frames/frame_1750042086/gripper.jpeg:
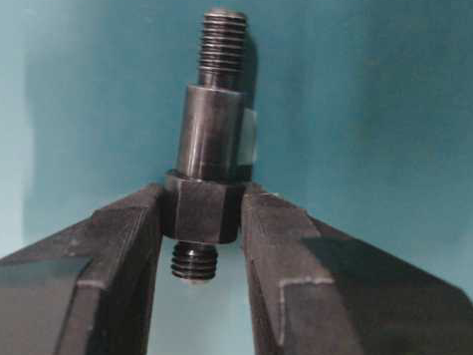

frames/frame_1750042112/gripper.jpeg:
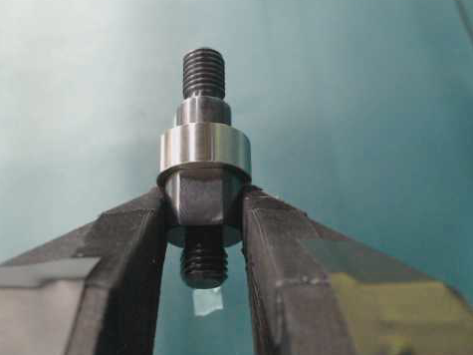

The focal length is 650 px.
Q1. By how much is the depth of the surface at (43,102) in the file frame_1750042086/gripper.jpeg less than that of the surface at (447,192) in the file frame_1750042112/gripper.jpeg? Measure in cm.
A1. 11.5 cm

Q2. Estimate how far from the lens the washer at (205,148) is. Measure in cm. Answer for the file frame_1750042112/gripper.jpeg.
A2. 15.7 cm

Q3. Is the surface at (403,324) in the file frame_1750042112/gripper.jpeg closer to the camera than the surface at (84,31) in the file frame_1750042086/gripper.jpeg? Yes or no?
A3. Yes

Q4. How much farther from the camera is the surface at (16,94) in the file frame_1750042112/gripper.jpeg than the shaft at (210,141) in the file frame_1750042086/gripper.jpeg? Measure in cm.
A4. 13.5 cm

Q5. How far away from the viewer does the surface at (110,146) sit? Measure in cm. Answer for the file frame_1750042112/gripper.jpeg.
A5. 27.3 cm

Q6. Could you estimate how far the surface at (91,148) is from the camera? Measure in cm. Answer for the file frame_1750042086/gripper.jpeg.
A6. 14.4 cm

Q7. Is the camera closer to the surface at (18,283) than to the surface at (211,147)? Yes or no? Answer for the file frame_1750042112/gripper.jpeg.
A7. Yes

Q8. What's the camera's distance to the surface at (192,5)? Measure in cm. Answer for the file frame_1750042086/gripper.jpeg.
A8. 13.6 cm

